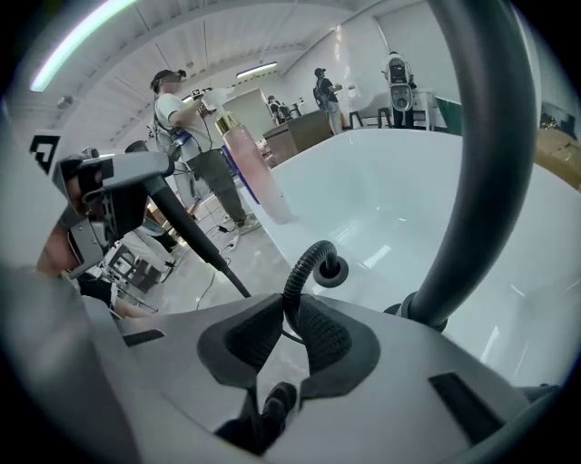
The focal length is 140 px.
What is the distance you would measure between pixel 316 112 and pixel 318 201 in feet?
3.57

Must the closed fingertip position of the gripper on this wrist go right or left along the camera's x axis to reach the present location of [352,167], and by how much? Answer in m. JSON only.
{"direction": "right", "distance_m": 0.355}

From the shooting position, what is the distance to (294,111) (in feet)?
4.51

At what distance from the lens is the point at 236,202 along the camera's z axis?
1.26 meters

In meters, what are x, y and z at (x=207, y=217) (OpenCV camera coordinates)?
(-1.619, -0.164, 2.400)

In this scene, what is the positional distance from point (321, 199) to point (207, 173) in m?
0.96

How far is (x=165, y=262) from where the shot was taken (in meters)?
1.51

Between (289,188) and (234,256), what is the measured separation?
900 millimetres

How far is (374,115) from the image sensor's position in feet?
3.66

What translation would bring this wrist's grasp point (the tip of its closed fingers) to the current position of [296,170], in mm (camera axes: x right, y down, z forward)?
(29, -323, 532)

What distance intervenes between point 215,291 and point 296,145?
4.890 feet

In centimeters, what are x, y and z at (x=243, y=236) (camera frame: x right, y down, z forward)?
(-50.4, 10.1, 139.6)

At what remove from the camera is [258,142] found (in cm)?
485.9

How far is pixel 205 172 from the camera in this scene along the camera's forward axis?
3.279 ft

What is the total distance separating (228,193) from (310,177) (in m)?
0.83

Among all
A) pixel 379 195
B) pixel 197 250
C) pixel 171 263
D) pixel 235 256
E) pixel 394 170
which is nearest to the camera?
pixel 197 250

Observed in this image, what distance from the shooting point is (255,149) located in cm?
20.4

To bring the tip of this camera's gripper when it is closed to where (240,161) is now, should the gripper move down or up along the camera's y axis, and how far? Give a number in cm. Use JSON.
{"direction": "up", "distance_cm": 15.9}

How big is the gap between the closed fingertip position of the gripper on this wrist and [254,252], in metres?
1.10

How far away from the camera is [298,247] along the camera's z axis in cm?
21.3

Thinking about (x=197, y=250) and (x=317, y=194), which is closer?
(x=197, y=250)

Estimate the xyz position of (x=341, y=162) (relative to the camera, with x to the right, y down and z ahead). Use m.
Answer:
(0.274, -0.352, 0.693)

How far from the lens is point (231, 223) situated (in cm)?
172.1

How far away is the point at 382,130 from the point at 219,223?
2.11m

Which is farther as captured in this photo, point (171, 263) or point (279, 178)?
point (171, 263)

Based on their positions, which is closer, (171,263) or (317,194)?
(317,194)

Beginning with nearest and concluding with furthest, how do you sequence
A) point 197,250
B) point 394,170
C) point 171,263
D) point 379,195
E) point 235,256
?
1. point 197,250
2. point 394,170
3. point 379,195
4. point 235,256
5. point 171,263
